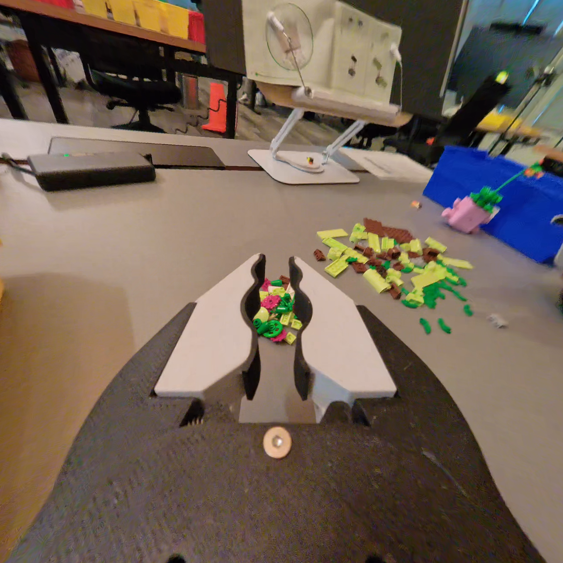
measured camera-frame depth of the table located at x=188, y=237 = 27.6 centimeters
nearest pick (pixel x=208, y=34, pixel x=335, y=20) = pixel x=208, y=34
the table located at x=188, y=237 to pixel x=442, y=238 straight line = 42.4 centimeters
